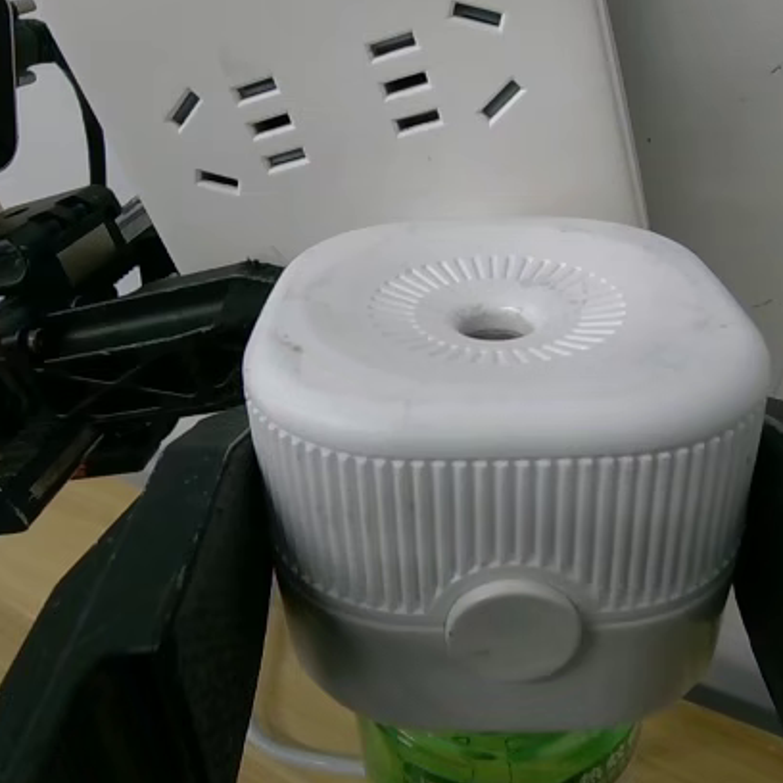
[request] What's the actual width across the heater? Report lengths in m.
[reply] 0.048 metres
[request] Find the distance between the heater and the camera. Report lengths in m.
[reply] 0.065 metres
